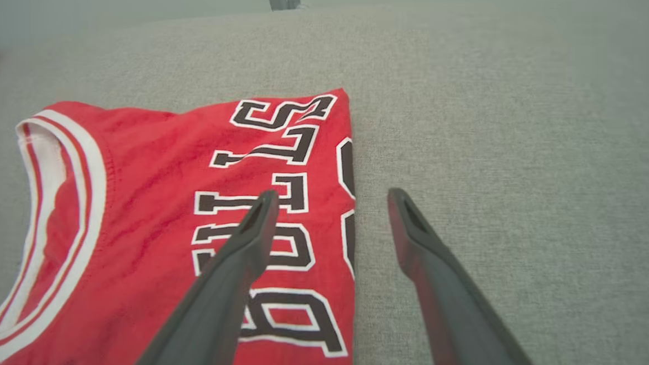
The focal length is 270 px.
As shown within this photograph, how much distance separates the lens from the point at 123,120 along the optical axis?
185 mm

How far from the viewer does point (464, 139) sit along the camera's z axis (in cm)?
19.6

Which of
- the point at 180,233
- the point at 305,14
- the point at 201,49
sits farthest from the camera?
the point at 305,14

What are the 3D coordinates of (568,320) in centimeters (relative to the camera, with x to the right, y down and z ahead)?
(12.4, 7.1, 13.7)

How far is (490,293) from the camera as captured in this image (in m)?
0.15

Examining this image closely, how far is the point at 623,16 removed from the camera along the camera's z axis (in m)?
0.28

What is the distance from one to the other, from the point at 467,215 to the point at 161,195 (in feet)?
0.60

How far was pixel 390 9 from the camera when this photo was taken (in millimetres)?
325

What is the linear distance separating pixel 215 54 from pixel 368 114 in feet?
0.61

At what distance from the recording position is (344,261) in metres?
0.14

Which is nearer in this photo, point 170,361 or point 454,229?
point 170,361

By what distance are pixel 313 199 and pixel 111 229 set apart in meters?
0.12

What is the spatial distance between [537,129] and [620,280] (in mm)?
107

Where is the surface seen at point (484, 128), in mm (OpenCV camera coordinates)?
(118, -40, 201)

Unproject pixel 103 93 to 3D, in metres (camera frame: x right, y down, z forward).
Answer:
(-0.223, -0.090, 0.267)

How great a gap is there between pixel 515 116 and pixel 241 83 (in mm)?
230

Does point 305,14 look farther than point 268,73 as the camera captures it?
Yes

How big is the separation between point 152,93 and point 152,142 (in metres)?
0.11

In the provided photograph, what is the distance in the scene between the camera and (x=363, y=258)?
16.0 centimetres

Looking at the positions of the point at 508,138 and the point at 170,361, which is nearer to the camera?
the point at 170,361

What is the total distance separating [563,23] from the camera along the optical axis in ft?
0.92

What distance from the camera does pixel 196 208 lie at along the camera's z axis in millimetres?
151

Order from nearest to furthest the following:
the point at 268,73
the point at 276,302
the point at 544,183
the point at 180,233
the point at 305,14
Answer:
the point at 276,302 < the point at 180,233 < the point at 544,183 < the point at 268,73 < the point at 305,14
